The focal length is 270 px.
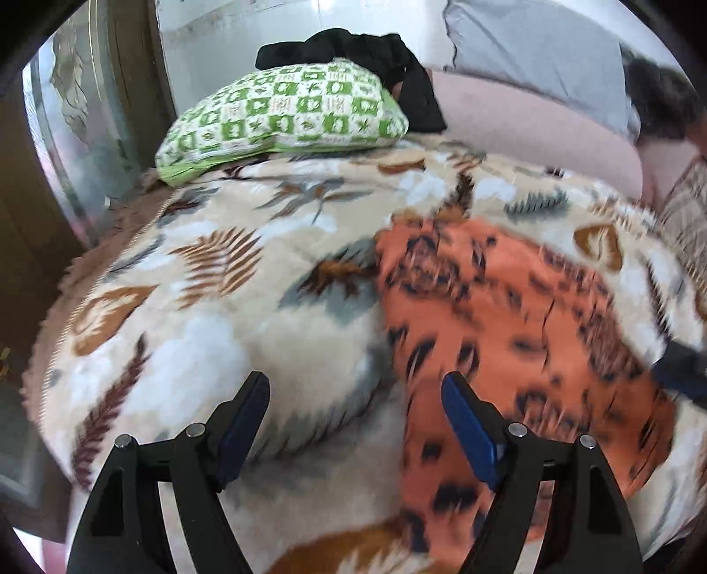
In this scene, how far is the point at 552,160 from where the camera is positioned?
1.408 feet

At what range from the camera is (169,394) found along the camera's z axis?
18.8 centimetres

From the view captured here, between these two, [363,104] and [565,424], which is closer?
[565,424]

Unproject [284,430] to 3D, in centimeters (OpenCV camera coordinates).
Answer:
(-4.7, 9.0, 17.3)

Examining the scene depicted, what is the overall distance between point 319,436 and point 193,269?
252mm

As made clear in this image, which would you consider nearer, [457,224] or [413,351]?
[413,351]

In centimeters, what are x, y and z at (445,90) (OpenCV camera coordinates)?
(20.9, -47.5, 43.7)

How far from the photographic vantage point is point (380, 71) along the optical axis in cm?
44.4

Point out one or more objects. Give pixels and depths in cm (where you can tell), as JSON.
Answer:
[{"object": "black garment", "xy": [354, 44]}, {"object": "pillow", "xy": [288, 114], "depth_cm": 37.9}, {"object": "blanket", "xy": [212, 309], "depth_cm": 24.2}]

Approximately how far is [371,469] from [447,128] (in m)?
0.610

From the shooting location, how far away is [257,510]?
0.440 feet

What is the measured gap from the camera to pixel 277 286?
26.5cm

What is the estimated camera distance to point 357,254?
295 mm

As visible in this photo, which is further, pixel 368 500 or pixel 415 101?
pixel 415 101

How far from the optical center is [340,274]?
0.901 feet

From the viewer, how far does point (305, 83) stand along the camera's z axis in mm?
369

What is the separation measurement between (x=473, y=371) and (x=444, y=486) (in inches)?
2.57

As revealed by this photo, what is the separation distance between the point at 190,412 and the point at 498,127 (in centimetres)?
70.2
